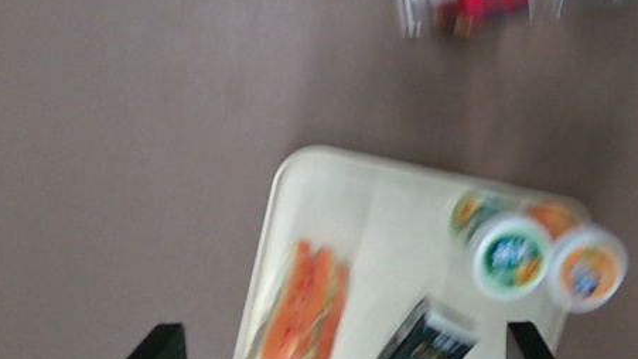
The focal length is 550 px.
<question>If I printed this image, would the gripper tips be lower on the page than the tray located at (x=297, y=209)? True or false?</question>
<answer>true</answer>
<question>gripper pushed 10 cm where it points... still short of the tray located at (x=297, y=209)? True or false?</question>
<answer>true</answer>
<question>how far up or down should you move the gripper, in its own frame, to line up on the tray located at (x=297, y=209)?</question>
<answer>3.7 cm down</answer>
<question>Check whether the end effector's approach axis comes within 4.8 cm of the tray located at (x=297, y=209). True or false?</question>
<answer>false</answer>
